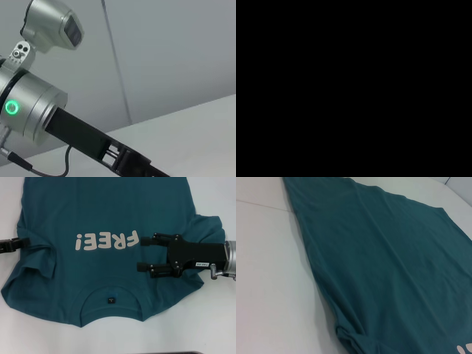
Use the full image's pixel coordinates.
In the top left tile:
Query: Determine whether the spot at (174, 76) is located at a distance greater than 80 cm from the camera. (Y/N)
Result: Y
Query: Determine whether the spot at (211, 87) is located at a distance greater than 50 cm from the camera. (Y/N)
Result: Y
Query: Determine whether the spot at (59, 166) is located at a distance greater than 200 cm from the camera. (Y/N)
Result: N
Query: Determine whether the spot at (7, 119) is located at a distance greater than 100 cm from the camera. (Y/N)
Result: N
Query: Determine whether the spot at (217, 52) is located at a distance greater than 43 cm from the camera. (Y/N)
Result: Y
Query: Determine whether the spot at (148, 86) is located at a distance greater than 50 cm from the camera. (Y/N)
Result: Y
